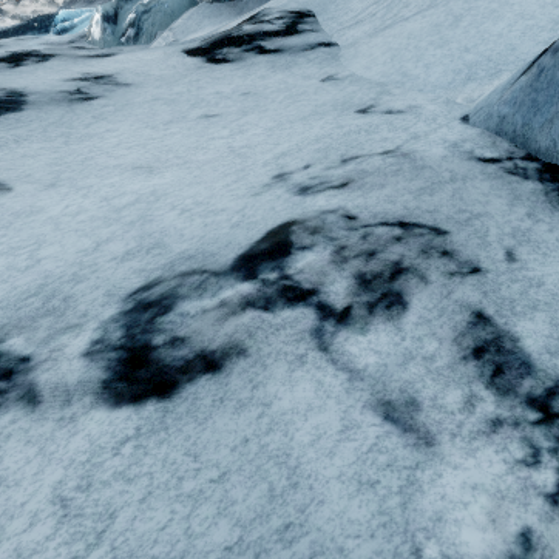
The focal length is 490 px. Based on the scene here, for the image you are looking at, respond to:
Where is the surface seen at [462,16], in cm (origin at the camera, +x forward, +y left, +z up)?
(440, -166, 235)

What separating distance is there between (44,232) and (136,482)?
1.58 m

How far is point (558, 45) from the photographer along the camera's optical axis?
228cm

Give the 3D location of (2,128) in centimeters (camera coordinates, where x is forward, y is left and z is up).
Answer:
(410, 197, 107)

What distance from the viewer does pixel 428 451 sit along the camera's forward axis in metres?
0.97

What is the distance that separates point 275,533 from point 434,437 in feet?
1.24

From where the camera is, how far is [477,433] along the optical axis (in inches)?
38.9

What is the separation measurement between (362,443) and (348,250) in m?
0.78

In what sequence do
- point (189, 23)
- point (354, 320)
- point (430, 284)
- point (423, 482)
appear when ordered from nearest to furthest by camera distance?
1. point (423, 482)
2. point (354, 320)
3. point (430, 284)
4. point (189, 23)

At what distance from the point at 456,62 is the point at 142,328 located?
3.31 m

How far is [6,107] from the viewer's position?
14.8 feet

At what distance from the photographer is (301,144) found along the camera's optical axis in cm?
298

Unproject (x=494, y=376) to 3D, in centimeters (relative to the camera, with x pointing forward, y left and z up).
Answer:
(112, -53, -23)

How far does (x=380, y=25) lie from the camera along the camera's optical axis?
17.6ft

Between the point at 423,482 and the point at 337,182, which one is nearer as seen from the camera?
the point at 423,482

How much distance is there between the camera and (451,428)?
3.32ft

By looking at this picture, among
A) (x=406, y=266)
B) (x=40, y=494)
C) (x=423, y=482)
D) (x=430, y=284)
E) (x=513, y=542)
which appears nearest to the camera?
(x=513, y=542)

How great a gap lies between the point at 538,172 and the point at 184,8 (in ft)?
37.2

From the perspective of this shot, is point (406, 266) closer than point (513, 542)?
No

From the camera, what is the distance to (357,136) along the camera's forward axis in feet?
9.51

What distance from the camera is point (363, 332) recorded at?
131 cm

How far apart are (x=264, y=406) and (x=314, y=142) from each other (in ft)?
6.97

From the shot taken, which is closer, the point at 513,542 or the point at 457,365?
the point at 513,542
